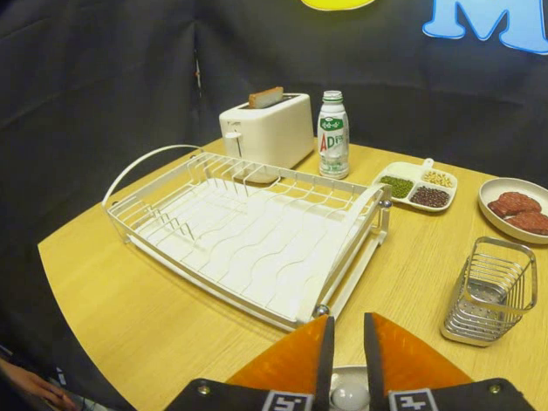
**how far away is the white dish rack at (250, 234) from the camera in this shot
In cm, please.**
42.2 centimetres

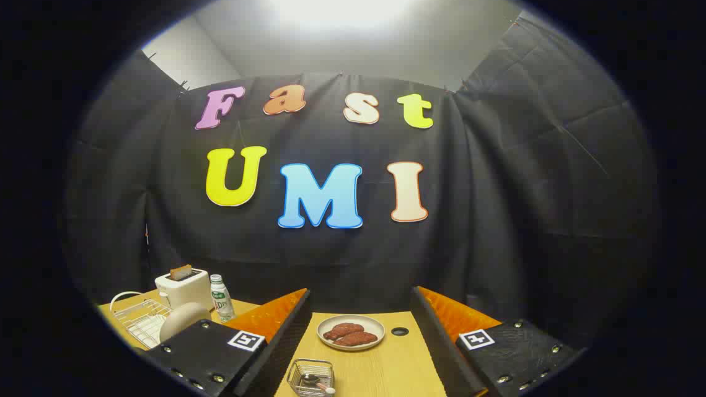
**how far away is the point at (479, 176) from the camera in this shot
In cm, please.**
74.2 centimetres

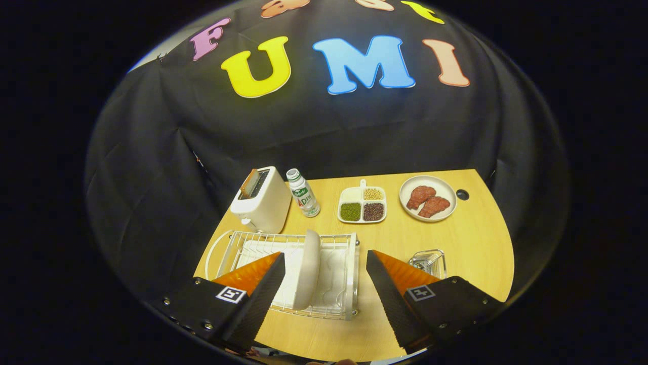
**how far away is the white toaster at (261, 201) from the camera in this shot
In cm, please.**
42.5 centimetres

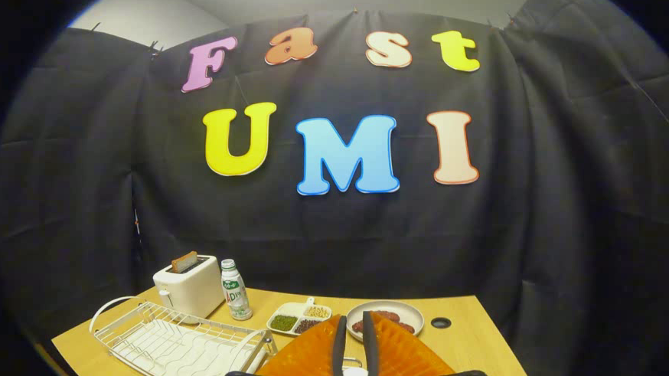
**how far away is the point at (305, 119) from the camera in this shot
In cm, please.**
80.8 centimetres

